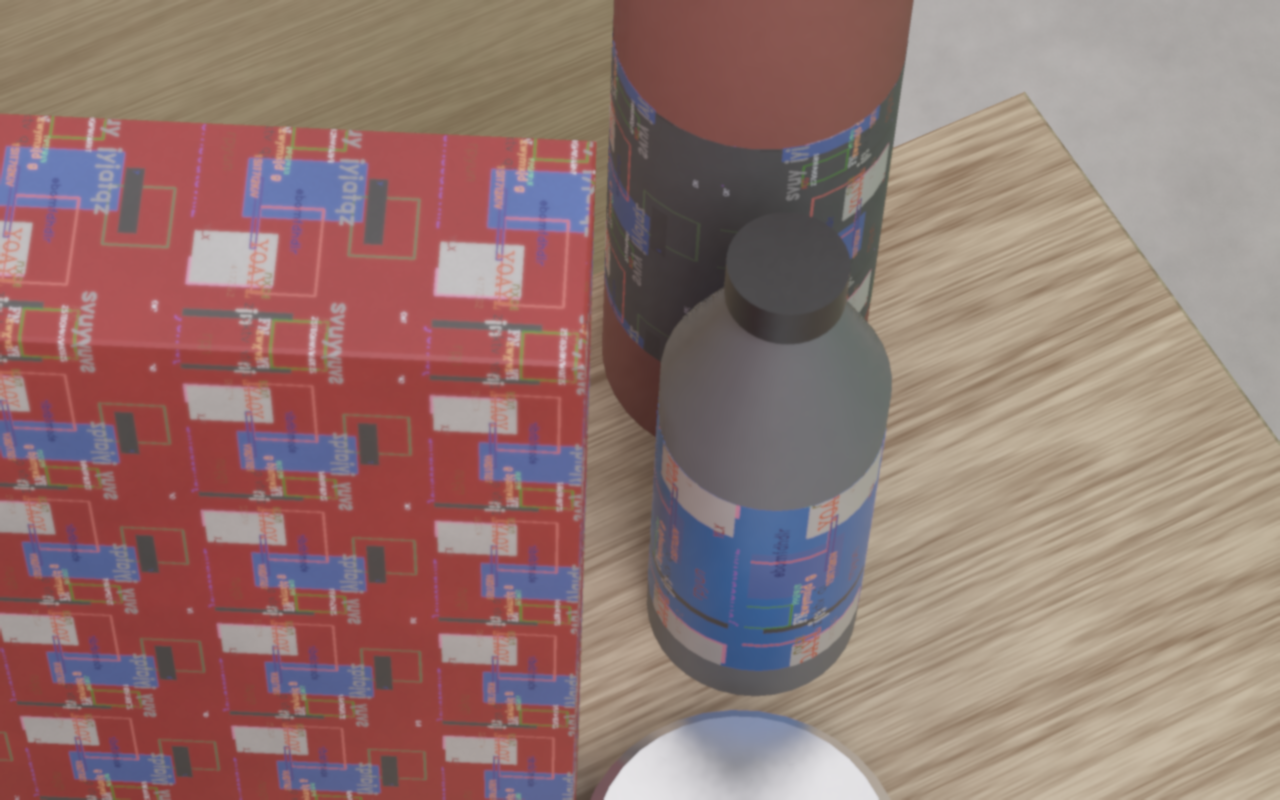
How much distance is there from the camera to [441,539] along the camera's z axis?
806 millimetres

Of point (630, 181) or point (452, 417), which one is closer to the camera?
point (452, 417)

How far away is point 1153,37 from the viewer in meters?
2.293

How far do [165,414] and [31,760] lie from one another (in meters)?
0.168

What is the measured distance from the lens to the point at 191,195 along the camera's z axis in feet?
2.510

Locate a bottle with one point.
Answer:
(766, 465)

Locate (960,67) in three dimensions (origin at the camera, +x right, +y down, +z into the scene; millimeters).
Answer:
(196, -204, 2276)

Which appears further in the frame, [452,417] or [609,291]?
[609,291]

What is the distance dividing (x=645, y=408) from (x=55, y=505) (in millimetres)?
287

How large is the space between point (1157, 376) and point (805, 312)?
0.223 m

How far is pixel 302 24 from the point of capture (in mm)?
1368

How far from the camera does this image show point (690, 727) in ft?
3.201

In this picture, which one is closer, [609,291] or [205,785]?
[205,785]

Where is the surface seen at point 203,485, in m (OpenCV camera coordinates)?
(-0.093, 0.018, 0.791)

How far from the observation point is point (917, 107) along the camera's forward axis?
225.9 cm

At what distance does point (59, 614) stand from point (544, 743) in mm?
122

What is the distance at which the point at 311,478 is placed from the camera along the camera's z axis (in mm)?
786

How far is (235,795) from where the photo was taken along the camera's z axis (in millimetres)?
916
